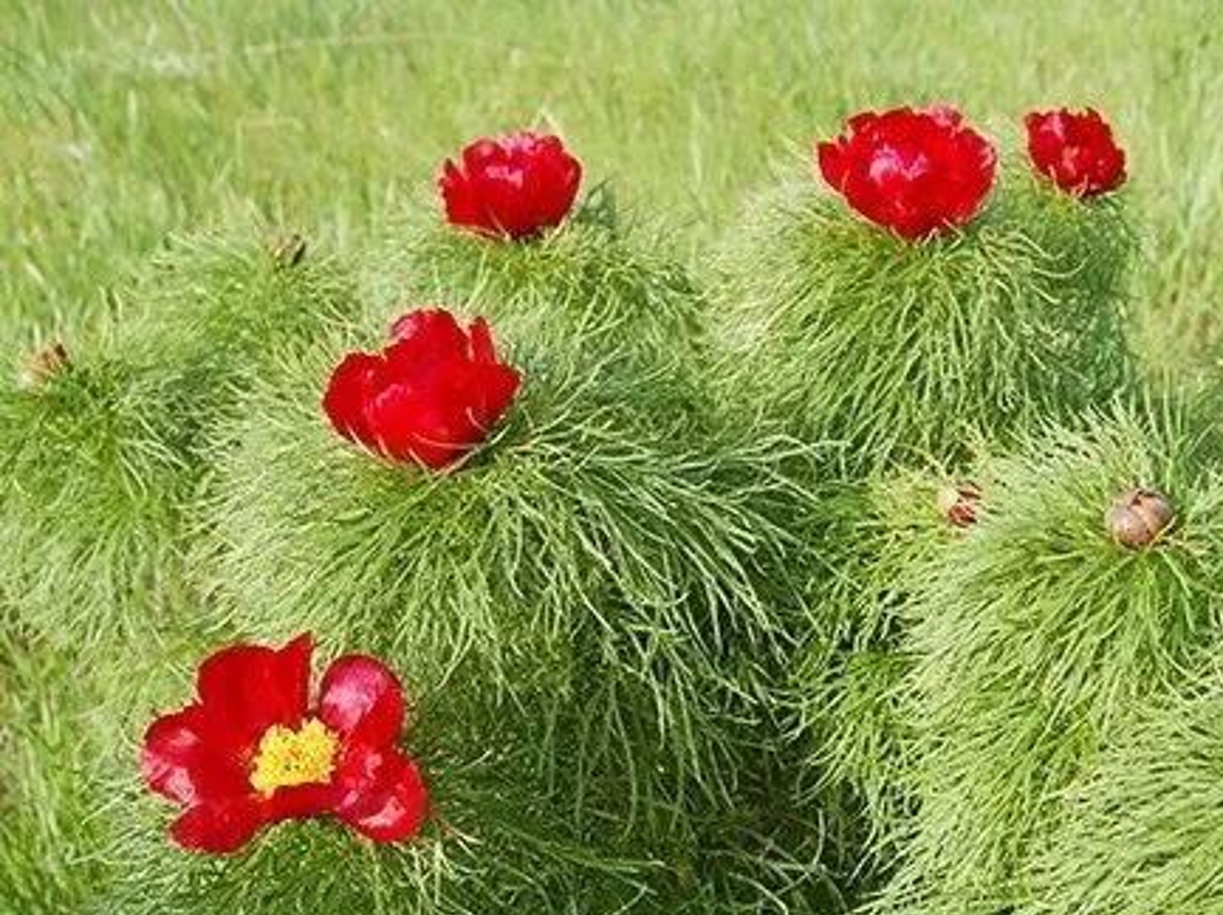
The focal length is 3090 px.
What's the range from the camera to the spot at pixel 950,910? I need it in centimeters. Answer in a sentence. The camera sees the spot at pixel 950,910 at a depth of 94.5 centimeters.
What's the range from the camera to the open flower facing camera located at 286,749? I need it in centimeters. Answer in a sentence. The camera sees the open flower facing camera located at 286,749 at a depth of 89.3 centimeters.
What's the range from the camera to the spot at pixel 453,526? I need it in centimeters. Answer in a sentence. The camera sees the spot at pixel 453,526 at a depth of 91.6 centimeters.
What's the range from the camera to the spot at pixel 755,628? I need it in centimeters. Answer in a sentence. The camera sees the spot at pixel 755,628 at a depth of 100.5 centimeters.
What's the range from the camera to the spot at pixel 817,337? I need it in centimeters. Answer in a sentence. The camera sees the spot at pixel 817,337 at a depth of 105.1 centimeters.
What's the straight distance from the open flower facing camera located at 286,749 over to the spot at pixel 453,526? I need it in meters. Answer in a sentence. Between the open flower facing camera located at 286,749 and the spot at pixel 453,526, the distance is 0.083 meters.
